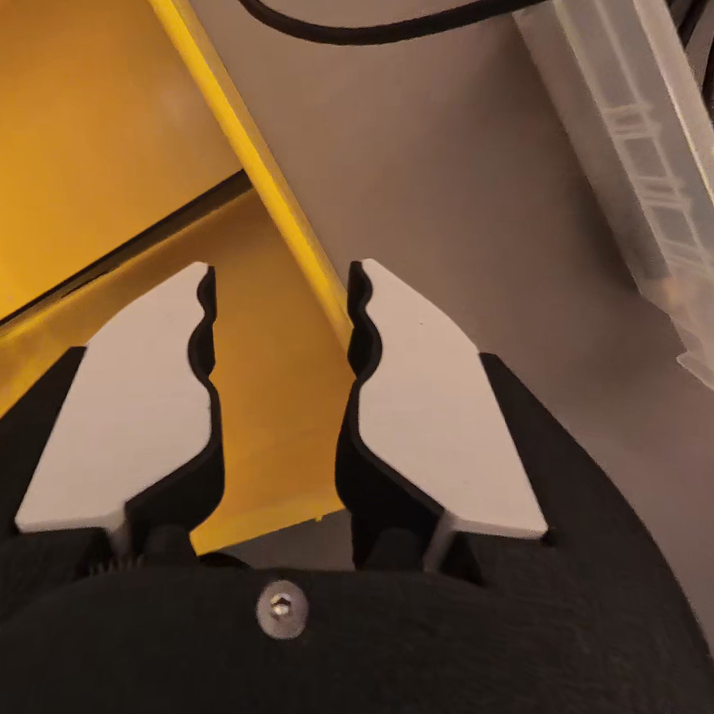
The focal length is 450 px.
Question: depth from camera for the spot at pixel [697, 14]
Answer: 16.5 cm

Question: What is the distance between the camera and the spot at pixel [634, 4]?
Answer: 9.7 cm

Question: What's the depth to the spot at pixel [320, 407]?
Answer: 25.4 cm

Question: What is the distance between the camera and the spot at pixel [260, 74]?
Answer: 18.4 cm

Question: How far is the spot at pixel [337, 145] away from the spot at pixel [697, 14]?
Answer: 13.6 cm

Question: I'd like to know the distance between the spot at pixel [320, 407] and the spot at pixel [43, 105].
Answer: 21.4 cm

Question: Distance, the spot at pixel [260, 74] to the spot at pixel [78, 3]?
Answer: 9.2 cm

